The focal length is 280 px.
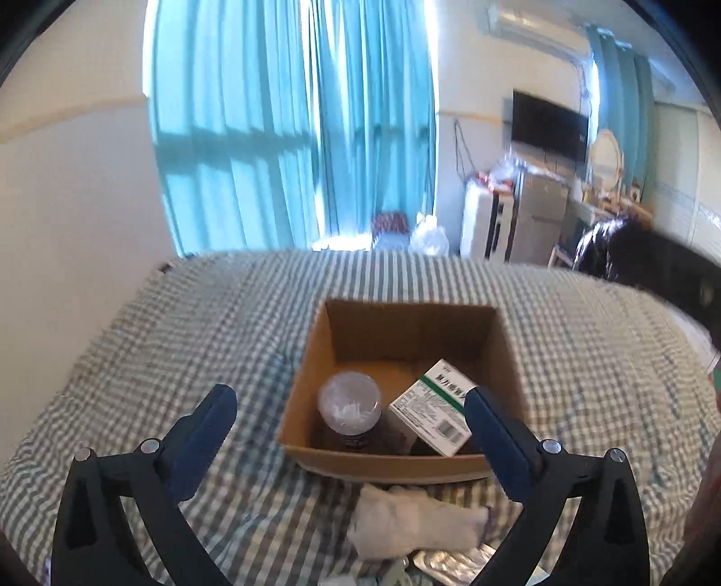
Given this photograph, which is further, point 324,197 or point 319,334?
point 324,197

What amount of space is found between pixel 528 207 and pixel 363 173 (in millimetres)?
1272

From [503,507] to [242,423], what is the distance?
321mm

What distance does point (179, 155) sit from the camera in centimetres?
66.4

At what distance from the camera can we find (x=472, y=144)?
164.3 cm

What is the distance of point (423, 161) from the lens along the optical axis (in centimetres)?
189.4

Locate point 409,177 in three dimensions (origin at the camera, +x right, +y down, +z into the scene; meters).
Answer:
(0.474, -1.043, 2.003)

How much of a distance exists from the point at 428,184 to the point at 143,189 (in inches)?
77.35

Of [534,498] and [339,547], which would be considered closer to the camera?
[534,498]

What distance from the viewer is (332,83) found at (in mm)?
1585

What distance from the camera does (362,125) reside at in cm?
179.0

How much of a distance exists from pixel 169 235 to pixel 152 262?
0.097m

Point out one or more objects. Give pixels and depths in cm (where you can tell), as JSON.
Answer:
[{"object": "green-and-white medicine box", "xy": [433, 413], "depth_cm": 22.9}, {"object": "checked bed", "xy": [180, 343], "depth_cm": 41.8}, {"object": "open cardboard box", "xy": [507, 361], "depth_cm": 25.6}, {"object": "foil packet", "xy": [455, 561]}]

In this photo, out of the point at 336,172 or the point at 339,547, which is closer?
the point at 339,547

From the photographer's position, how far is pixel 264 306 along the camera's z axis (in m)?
0.491

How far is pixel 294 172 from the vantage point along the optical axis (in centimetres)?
154.6

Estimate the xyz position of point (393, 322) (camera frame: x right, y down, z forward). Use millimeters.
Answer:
(53, 17, 337)

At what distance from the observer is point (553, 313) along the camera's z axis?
41.5cm
